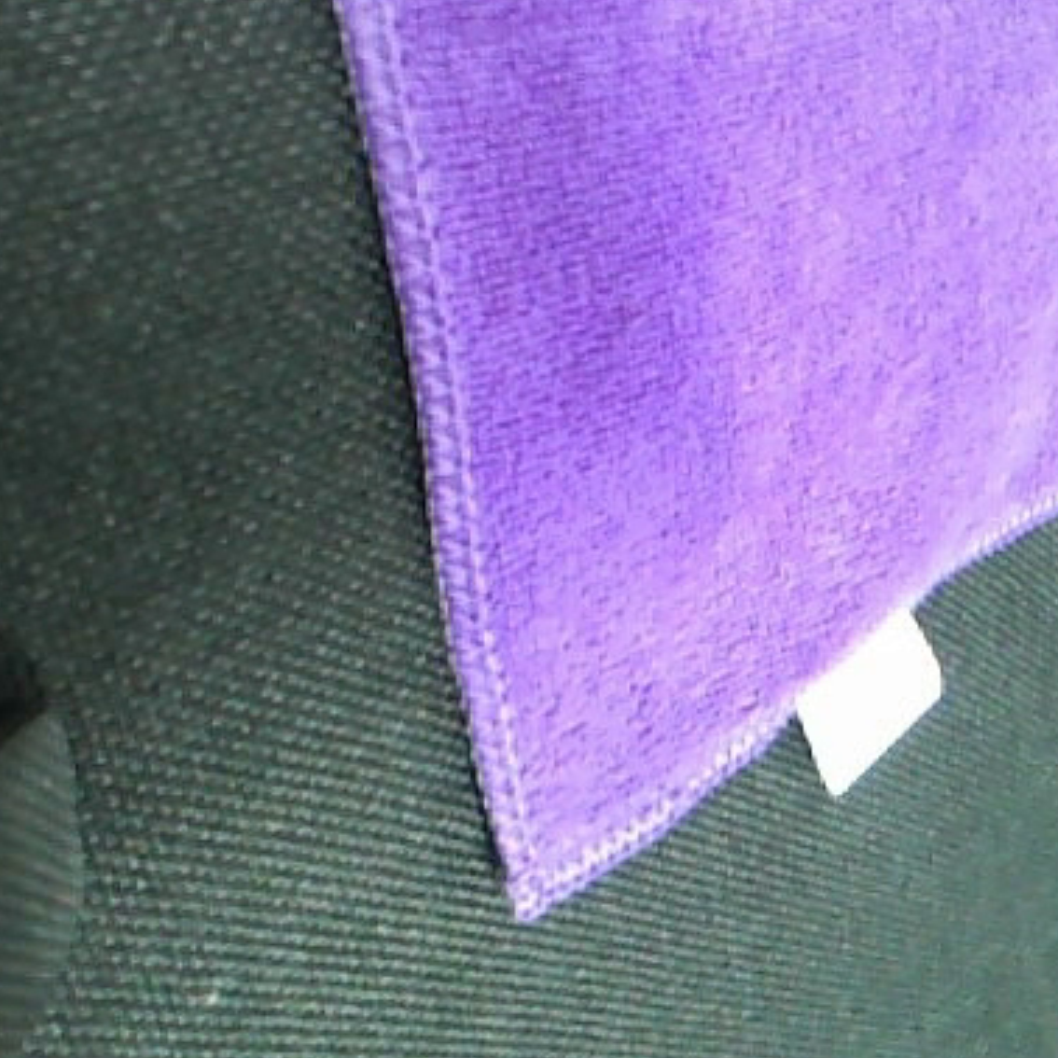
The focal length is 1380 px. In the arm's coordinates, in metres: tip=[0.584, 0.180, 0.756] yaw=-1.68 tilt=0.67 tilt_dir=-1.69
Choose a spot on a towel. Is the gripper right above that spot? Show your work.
Towel: at (866, 188)
Going straight down, the gripper lands at: (420, 660)
Offset right in the picture: about 0.067 m
Offset up in the picture: about 0.042 m
Picture right, in the arm's axes = (cos(yaw), sin(yaw)) = (cos(-1.68), sin(-1.68)) = (-0.109, -0.994)
Picture up, in the arm's axes = (-sin(yaw), cos(yaw)) = (0.994, -0.109)
Move = offset right * picture right + offset up * picture up = 0.067 * (-0.109, -0.994) + 0.042 * (0.994, -0.109) = (0.034, -0.071) m
New position = tip + move = (0.584, 0.180) + (0.034, -0.071) = (0.618, 0.109) m
Length of the move = sqrt(0.034^2 + (-0.071)^2) = 0.079 m
Lined up (within 0.02 m)? 0.079 >= 0.02, so no
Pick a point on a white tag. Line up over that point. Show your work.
White tag: at (871, 698)
Going straight down, the gripper lands at: (420, 660)
Offset right in the picture: about 0.077 m
Offset up in the picture: about -0.034 m
Picture right, in the arm's axes = (cos(yaw), sin(yaw)) = (cos(-1.68), sin(-1.68)) = (-0.109, -0.994)
Picture up, in the arm's axes = (-sin(yaw), cos(yaw)) = (0.994, -0.109)
Move = offset right * picture right + offset up * picture up = 0.077 * (-0.109, -0.994) + (-0.034) * (0.994, -0.109) = (-0.042, -0.073) m
New position = tip + move = (0.584, 0.180) + (-0.042, -0.073) = (0.542, 0.107) m
Length of the move = sqrt((-0.042)^2 + (-0.073)^2) = 0.084 m
Lined up before moving (within 0.02 m)? 0.084 >= 0.02, so no
